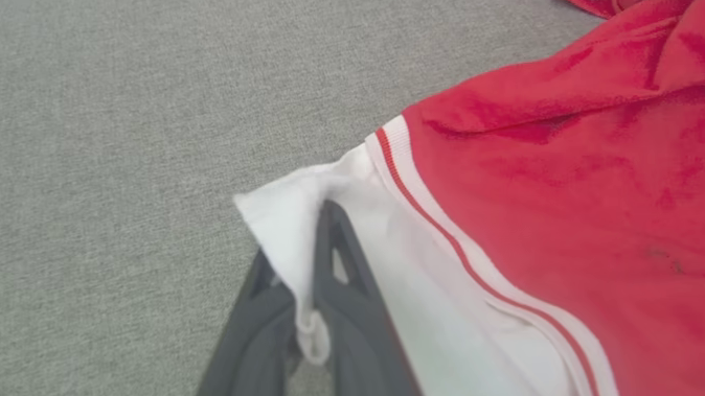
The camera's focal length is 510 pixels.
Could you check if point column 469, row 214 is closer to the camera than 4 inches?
Nope
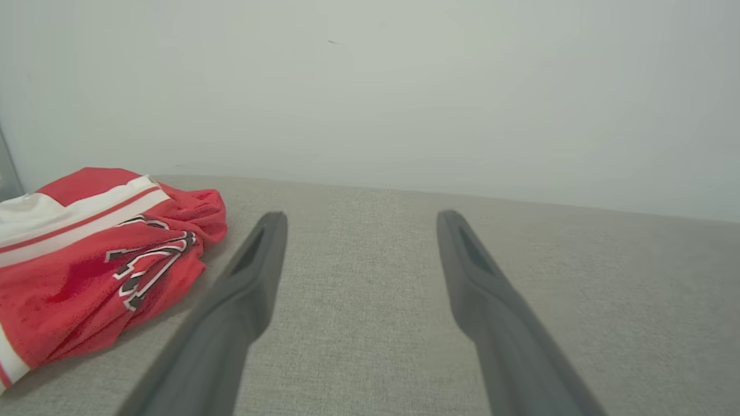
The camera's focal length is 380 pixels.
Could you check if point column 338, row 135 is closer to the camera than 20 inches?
Nope
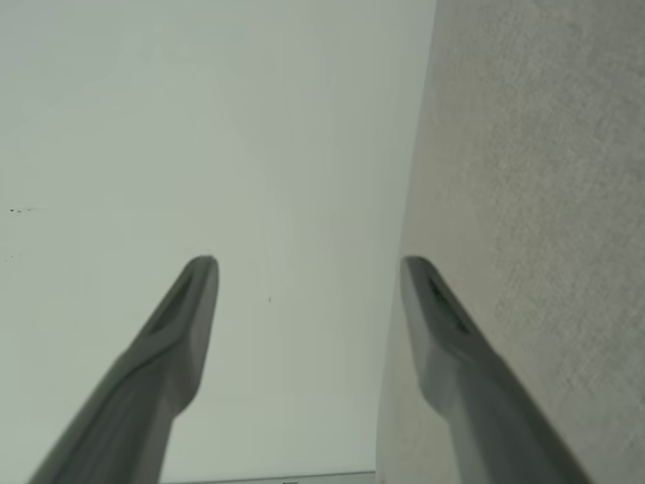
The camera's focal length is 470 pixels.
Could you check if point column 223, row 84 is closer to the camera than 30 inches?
Yep
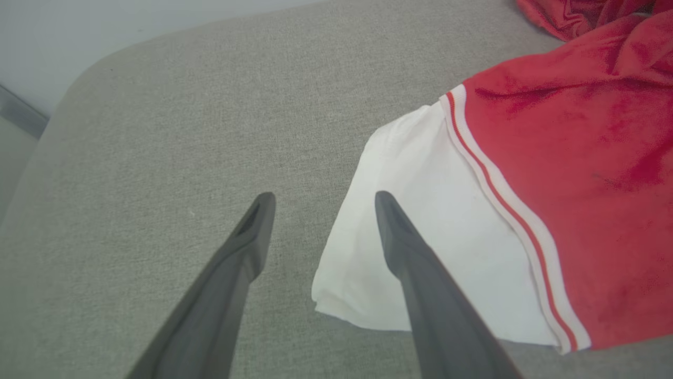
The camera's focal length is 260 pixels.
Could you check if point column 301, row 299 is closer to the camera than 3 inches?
Nope
